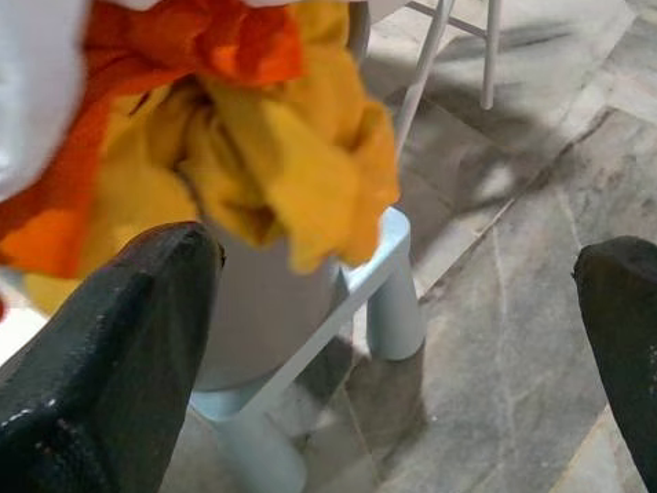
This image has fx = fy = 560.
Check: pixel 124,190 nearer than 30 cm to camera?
yes
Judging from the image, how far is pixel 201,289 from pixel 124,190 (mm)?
152 mm
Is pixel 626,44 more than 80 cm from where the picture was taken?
yes
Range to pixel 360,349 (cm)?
83 cm
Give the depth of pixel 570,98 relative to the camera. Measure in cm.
111 cm
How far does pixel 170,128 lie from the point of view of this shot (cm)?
24 cm
